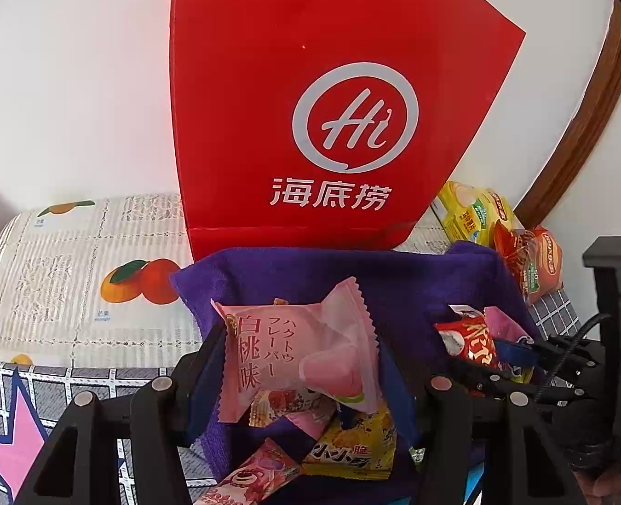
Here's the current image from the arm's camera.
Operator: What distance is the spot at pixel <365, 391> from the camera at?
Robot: 0.098 meters
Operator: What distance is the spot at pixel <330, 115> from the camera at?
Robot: 0.153 meters
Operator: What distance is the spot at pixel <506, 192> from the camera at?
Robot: 0.487 meters
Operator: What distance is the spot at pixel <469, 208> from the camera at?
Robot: 0.333 meters
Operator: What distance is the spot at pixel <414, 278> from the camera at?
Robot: 0.272 meters
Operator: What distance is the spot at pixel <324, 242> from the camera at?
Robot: 0.255 meters
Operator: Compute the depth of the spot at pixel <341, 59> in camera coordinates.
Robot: 0.123 meters
